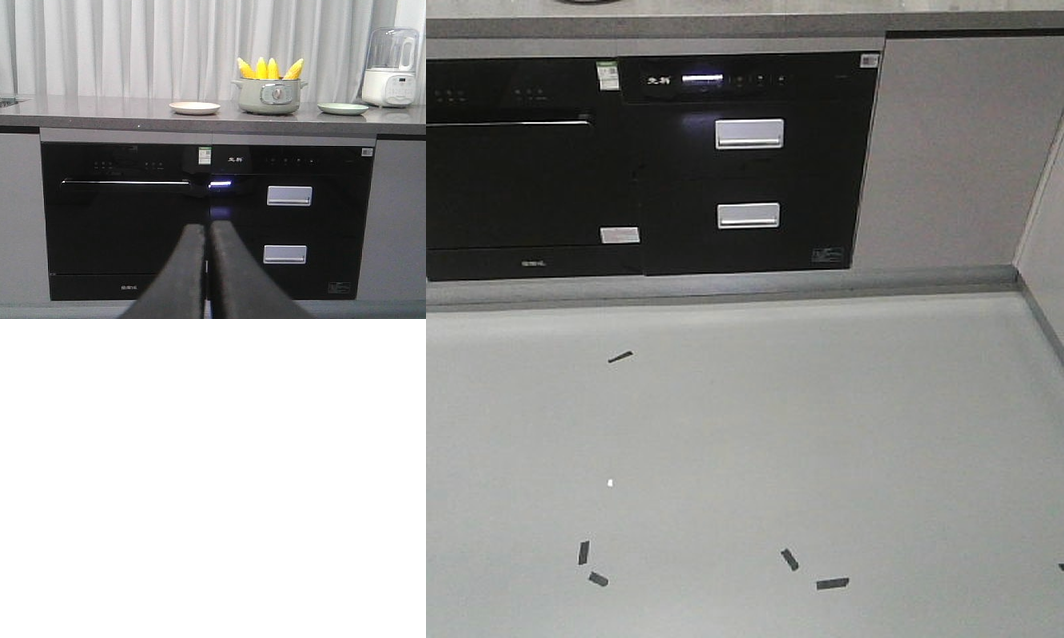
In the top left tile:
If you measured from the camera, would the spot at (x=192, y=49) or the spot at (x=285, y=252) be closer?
The spot at (x=285, y=252)

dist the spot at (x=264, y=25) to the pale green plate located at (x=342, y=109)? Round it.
0.6 m

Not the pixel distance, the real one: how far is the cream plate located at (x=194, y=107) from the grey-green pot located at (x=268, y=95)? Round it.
0.3 m

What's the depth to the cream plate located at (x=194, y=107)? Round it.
1.6 m

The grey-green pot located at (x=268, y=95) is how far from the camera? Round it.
1.4 m

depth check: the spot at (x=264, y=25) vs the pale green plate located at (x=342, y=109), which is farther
The spot at (x=264, y=25)

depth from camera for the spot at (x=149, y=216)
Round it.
1.4 m

